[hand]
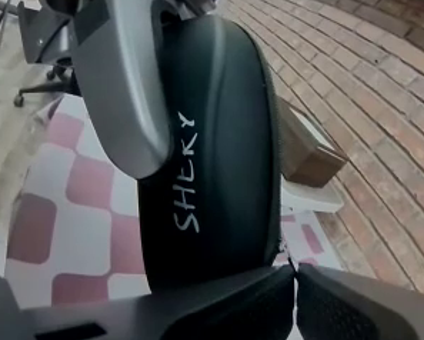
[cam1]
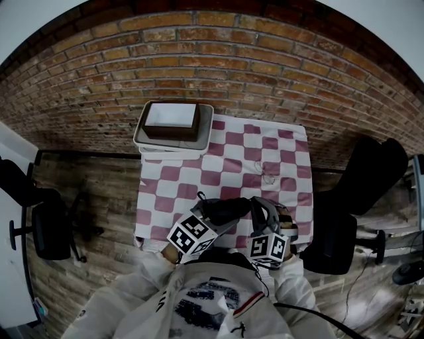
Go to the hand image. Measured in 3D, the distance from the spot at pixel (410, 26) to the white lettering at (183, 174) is 27.4 inches.
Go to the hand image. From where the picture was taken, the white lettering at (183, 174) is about 4.4 inches away.
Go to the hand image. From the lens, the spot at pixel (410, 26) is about 13.6 inches away.
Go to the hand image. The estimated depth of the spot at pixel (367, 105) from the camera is 17.6 inches.
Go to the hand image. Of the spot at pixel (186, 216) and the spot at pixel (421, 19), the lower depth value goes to the spot at pixel (186, 216).
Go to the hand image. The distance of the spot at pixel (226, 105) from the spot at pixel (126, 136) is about 1.9 inches.
